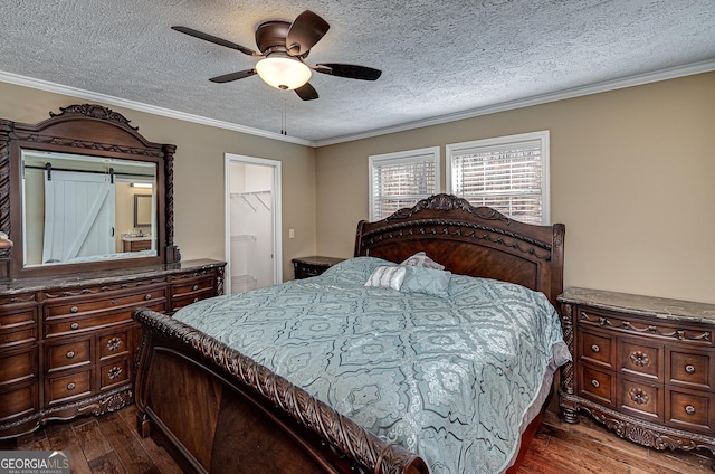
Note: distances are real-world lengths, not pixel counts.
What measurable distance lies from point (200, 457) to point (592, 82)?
12.1ft

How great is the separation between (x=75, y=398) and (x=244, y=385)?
218 cm

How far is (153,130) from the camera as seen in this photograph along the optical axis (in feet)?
11.3

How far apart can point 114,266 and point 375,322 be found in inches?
104

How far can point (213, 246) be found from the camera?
13.0 feet

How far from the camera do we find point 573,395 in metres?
2.64

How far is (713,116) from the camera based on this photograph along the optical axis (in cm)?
241

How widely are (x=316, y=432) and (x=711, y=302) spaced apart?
9.85 ft

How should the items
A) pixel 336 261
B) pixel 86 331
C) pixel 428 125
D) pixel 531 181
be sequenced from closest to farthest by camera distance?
pixel 86 331, pixel 531 181, pixel 428 125, pixel 336 261

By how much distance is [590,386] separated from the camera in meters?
2.55

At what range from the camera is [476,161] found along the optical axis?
3564 millimetres

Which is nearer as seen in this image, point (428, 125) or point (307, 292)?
point (307, 292)

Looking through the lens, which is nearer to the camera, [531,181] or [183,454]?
[183,454]

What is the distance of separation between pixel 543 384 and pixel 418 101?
8.29 ft

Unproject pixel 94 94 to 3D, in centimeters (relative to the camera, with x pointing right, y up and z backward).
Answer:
(-229, 124, -299)

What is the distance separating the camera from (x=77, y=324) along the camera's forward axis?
2617 mm

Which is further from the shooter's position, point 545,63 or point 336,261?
point 336,261

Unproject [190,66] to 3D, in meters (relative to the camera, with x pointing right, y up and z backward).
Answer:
(-1.20, 1.22, -2.46)

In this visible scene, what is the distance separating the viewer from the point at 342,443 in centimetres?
93

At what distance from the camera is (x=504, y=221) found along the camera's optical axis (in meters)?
3.13

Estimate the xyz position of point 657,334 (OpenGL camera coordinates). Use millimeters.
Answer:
(1977, -644, -2262)

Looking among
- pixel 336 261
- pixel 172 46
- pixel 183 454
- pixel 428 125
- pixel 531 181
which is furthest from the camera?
pixel 336 261

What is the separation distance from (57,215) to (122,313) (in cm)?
100
